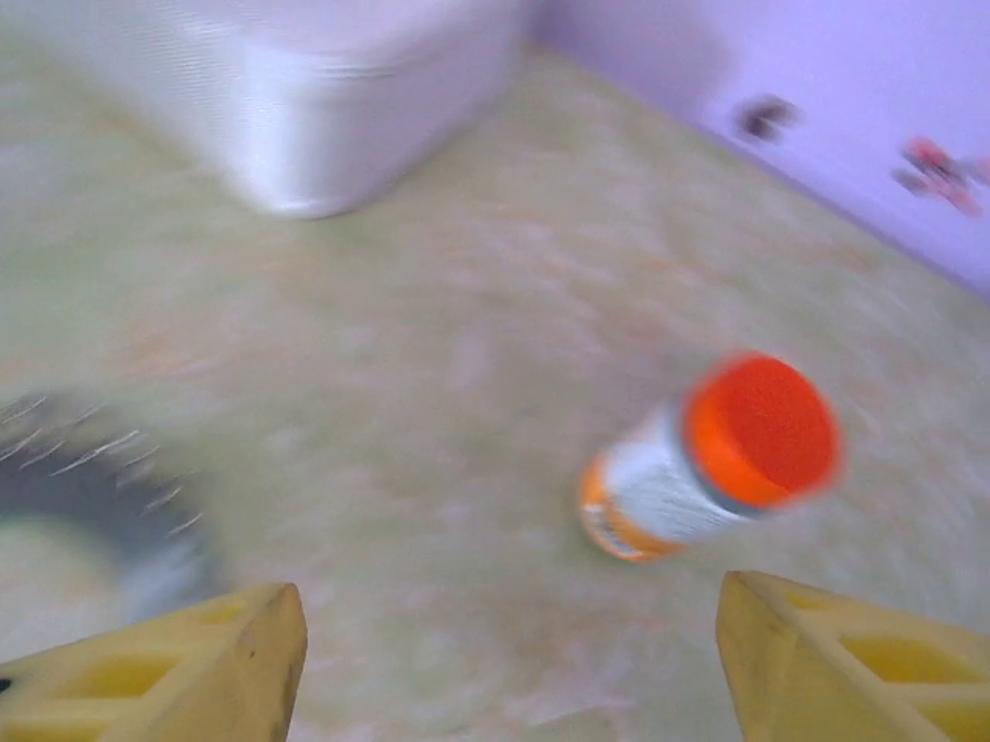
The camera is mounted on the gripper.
- Tell me the sideways distance I'd have to cover to line up with the orange-capped bottle at column 704, row 464.
- Right 6.8 cm
- Work out how far the orange-capped bottle at column 704, row 464 is from the camera's viewpoint.
- 20.4 cm
